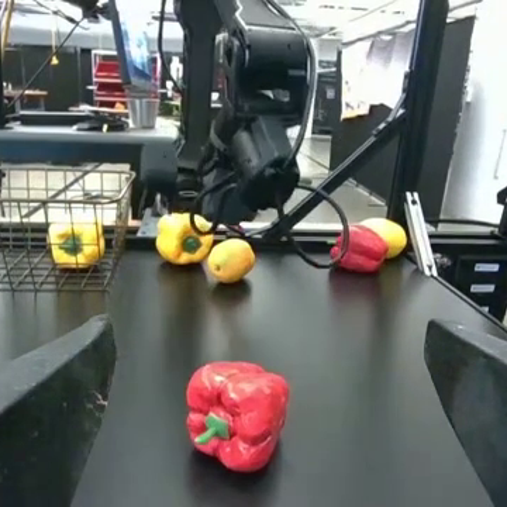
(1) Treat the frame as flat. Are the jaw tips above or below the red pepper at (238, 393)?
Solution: above
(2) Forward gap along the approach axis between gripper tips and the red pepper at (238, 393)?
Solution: 160 mm
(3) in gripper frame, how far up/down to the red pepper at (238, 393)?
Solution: down by 134 mm
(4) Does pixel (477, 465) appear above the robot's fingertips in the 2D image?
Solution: no
